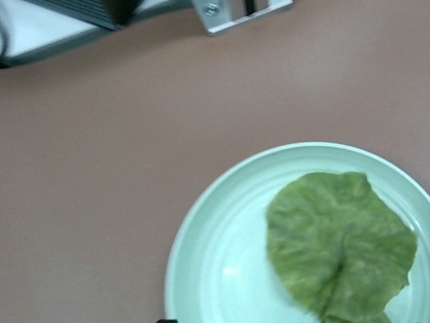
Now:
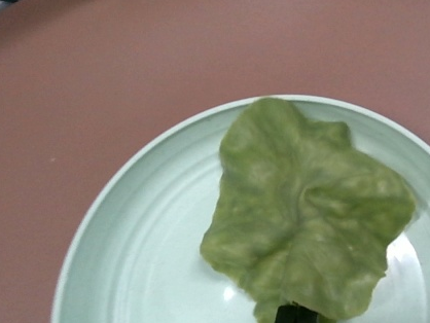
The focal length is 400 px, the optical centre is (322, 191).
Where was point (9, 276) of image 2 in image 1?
[121, 250]
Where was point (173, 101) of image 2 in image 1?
[240, 131]
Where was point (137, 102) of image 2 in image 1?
[213, 128]
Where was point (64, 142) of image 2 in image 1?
[157, 154]
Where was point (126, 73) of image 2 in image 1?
[204, 104]
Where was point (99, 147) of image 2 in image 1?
[184, 161]
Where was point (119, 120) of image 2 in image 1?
[199, 141]
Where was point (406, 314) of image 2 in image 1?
[398, 301]
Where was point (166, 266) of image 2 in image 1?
[237, 255]
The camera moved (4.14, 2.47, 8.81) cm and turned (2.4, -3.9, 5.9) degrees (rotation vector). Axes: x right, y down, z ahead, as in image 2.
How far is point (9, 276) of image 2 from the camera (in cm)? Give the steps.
In image 1: (121, 250)
Lens distortion: small
Without the rotation = (121, 250) rotated by (-2.4, 3.9, -5.9) degrees = (160, 284)
Parallax in x = 160 - 9 = 151 px
Pixels from centre = 160 - 322 = -162 px
Depth = (focal length * move right - pixels from centre * move ahead) / parallax = (400 * 4.14 - (-162) * 8.81) / 151 = (1656 - (-1427.22)) / 151 = 3083.22 / 151 = 20.4 cm
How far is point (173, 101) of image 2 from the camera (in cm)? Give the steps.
In image 1: (240, 131)
Lens distortion: small
Without the rotation = (240, 131) rotated by (-2.4, 3.9, -5.9) degrees = (264, 156)
Parallax in x = 264 - 173 = 91 px
Pixels from centre = 264 - 322 = -58 px
Depth = (focal length * move right - pixels from centre * move ahead) / parallax = (400 * 4.14 - (-58) * 8.81) / 91 = (1656 - (-510.98)) / 91 = 2166.98 / 91 = 23.8 cm
